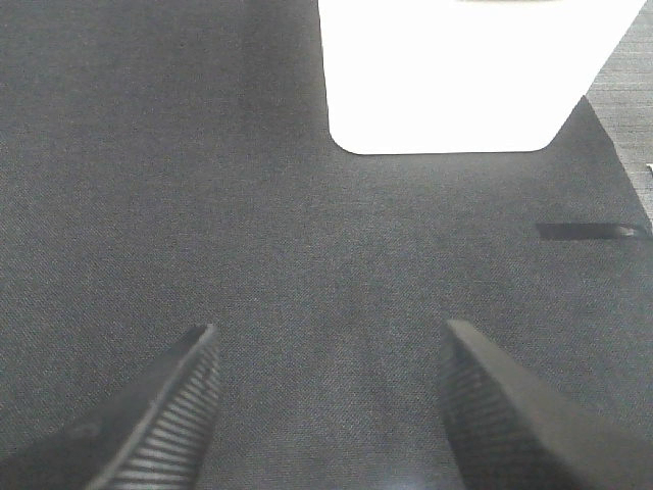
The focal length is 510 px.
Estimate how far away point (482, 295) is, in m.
0.393
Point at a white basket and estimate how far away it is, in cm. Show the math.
Position in the image: (469, 71)
Endpoints: (324, 77), (595, 77)
Apparent size = 595 - 324 = 271 px
Physical size ≈ 20.6 cm
Depth = focal length * physical size / apparent size = 510 * 20.6 / 271 = 38.8 cm
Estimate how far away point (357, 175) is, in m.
0.463
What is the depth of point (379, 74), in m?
0.383
